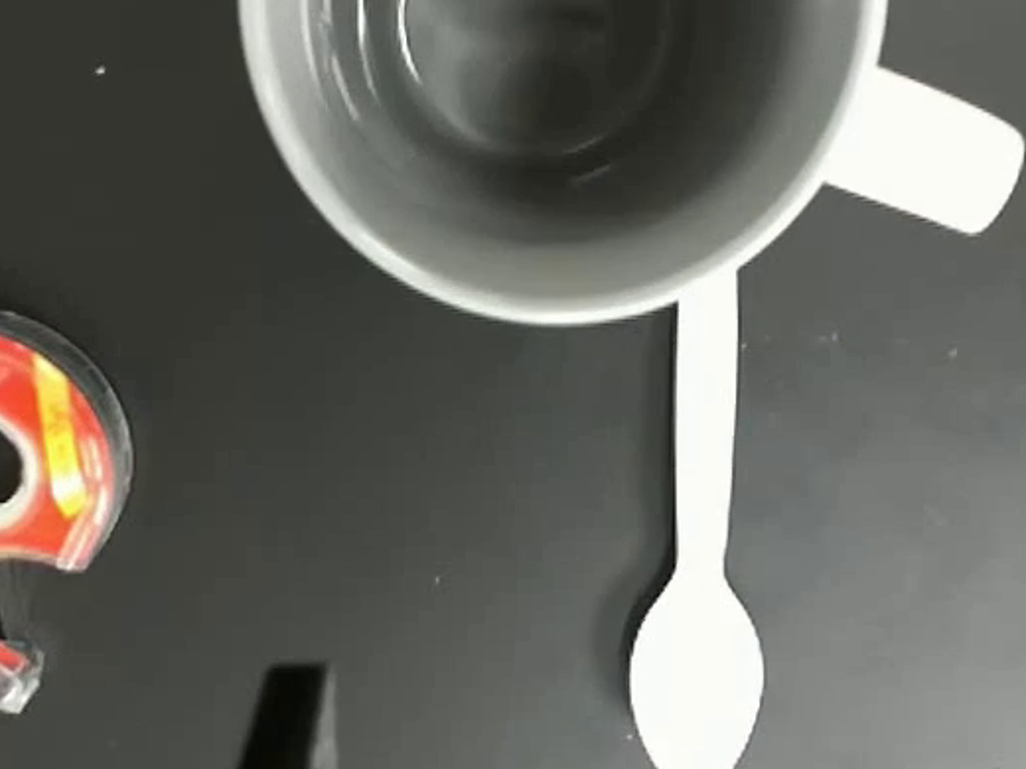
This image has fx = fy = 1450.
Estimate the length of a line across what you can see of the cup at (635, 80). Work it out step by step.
True size ≈ 9.7 cm
Edge pixels: (251, 80), (914, 80)
Apparent size = 914 - 251 = 663 px
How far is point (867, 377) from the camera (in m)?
0.332
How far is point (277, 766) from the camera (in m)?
0.132
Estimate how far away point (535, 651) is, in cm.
35.7
